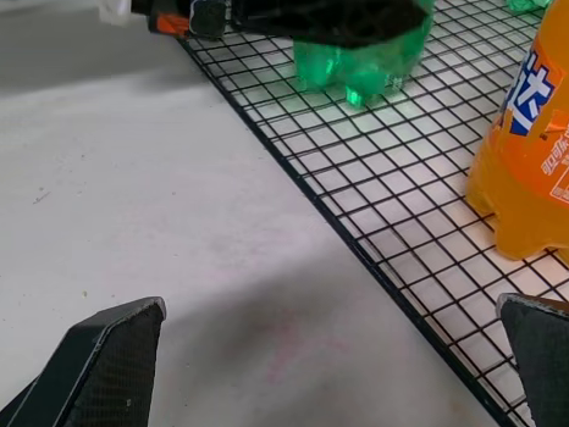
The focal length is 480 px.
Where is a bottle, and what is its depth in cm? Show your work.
Position in the image: (371, 70)
Edge pixels: (299, 84), (424, 39)
Size in the image = √((424 − 299)² + (84 − 39)²) = 133 px
Real size ≈ 5.9 cm
Depth = focal length × real size / size in the image = 480 × 5.9 / 133 = 21.3 cm
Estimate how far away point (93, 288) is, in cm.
15.6
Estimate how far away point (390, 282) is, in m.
0.17
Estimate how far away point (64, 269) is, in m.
0.16
